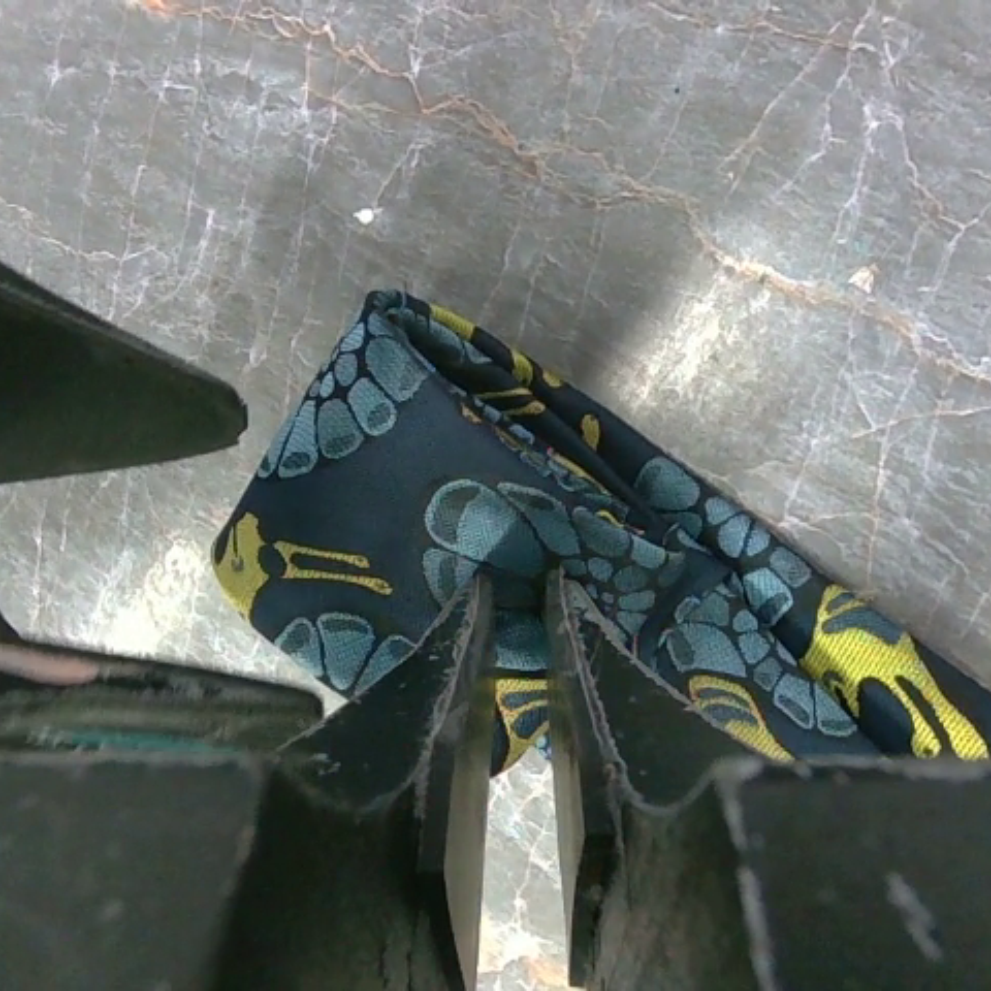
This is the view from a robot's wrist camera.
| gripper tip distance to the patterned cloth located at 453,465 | 1 in |
